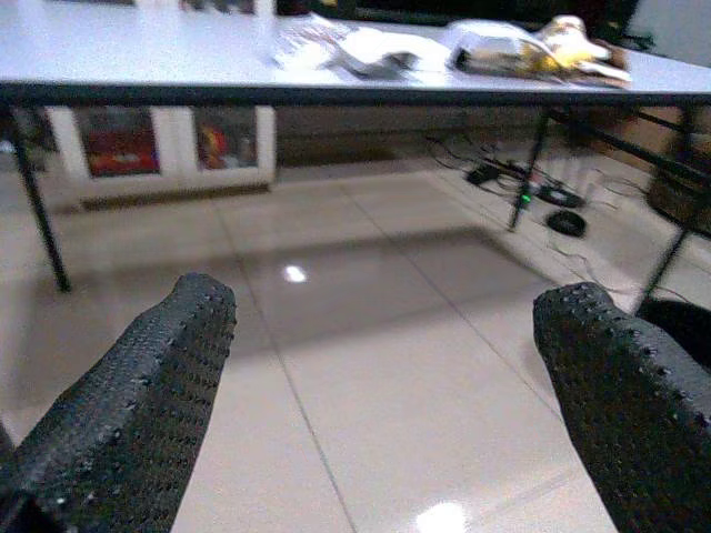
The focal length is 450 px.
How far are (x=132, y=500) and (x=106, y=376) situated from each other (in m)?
0.017

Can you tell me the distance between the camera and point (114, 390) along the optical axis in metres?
0.062

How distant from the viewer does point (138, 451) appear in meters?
0.062

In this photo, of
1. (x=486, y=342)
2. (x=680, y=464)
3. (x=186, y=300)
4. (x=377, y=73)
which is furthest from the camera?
(x=486, y=342)

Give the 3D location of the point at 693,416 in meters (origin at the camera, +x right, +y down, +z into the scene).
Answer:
(0.046, 0.021, 0.061)

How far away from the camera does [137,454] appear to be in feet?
0.202

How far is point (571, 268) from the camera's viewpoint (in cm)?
157.9

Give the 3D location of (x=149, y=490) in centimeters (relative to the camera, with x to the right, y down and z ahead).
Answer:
(-3.0, 3.3, 6.5)

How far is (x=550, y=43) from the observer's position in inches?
31.30

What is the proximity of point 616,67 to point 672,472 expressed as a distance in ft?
2.908

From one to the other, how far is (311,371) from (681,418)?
1057 millimetres

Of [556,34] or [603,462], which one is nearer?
[603,462]

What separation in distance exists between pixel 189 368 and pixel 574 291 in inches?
3.01

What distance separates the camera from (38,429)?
0.186 ft

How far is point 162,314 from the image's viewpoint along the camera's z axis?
0.259 feet

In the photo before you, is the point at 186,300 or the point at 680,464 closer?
the point at 680,464

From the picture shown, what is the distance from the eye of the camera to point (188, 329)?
7.8 centimetres

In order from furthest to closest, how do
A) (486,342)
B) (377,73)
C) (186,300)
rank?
(486,342) → (377,73) → (186,300)

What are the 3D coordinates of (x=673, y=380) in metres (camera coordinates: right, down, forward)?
(0.046, 0.017, 0.064)

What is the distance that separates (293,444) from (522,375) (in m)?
0.593

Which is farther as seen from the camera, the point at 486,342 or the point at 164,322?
the point at 486,342

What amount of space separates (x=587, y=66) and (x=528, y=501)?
79.8 centimetres

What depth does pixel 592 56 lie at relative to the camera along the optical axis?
0.754m
